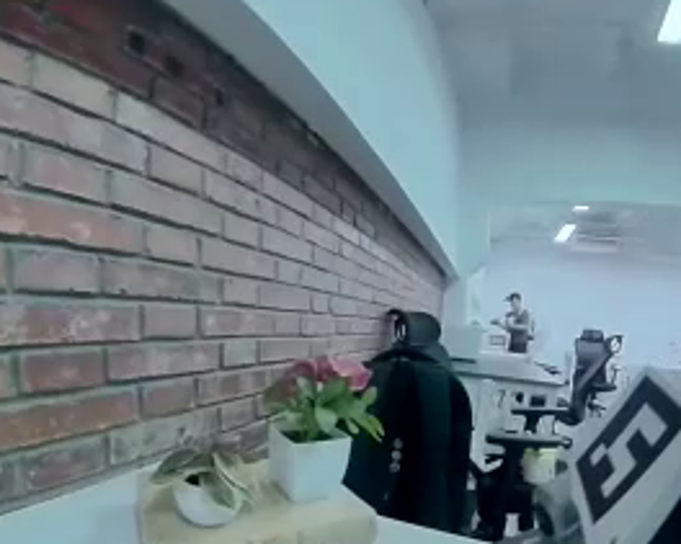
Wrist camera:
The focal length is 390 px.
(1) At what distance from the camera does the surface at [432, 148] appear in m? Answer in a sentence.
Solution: The estimated depth of the surface at [432, 148] from the camera is 1.95 meters.
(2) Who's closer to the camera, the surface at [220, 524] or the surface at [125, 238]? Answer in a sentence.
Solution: Of the surface at [125, 238] and the surface at [220, 524], the one nearer the lens is the surface at [220, 524].
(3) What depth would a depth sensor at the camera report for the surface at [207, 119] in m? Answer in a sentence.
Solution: The surface at [207, 119] appears at a camera distance of 0.65 meters.
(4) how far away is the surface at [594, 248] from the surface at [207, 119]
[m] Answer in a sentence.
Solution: In the real scene, the surface at [207, 119] and the surface at [594, 248] are separated by 4.94 meters, point to point.
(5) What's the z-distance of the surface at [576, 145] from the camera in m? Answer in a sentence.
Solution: From where the picture was taken, the surface at [576, 145] is about 3.17 meters away.
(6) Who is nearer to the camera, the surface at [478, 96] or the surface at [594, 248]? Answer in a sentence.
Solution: From the camera's viewpoint, the closer of the surface at [478, 96] and the surface at [594, 248] is the surface at [478, 96].
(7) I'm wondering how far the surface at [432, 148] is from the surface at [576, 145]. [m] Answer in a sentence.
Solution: distance from the surface at [576, 145] to the surface at [432, 148] is roughly 2.00 meters
